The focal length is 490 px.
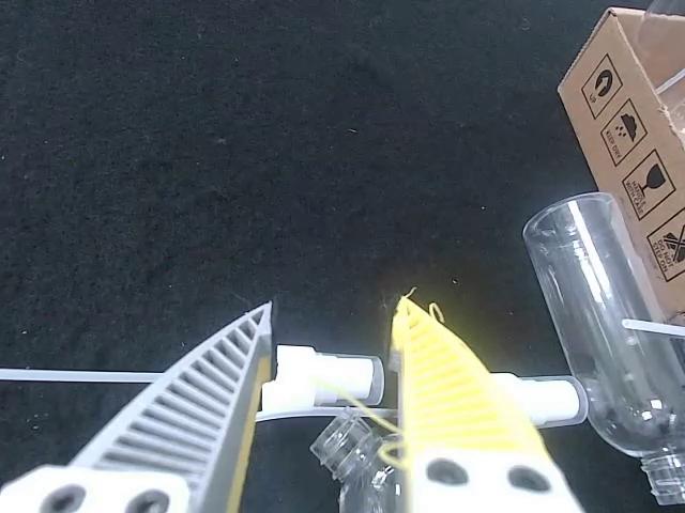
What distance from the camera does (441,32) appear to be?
410mm

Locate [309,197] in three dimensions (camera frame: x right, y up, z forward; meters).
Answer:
(-0.014, 0.035, 0.301)

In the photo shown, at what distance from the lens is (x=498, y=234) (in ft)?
0.979

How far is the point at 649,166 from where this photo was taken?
28.0 centimetres

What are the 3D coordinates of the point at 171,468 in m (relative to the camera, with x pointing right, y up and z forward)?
(-0.027, -0.036, 0.081)

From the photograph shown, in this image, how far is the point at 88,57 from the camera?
1.171ft

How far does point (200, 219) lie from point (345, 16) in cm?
23.7

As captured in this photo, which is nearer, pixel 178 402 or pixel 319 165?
pixel 178 402

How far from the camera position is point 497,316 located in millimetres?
272

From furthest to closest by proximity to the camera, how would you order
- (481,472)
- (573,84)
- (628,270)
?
1. (573,84)
2. (628,270)
3. (481,472)

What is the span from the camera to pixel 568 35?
424mm

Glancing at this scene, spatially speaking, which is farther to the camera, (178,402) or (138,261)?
(138,261)

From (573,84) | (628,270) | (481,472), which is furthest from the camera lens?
(573,84)

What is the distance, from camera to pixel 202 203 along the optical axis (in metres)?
0.291

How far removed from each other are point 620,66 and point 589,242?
131mm

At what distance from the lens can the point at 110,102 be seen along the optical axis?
332 millimetres

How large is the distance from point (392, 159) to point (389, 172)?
0.012 metres

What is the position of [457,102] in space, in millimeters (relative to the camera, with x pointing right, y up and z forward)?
(93, 112, 362)

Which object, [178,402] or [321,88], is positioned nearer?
[178,402]

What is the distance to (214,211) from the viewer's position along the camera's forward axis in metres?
0.289

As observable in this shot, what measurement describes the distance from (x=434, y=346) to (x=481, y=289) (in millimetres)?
172

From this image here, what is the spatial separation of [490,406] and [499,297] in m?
0.192

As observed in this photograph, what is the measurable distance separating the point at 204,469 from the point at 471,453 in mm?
44
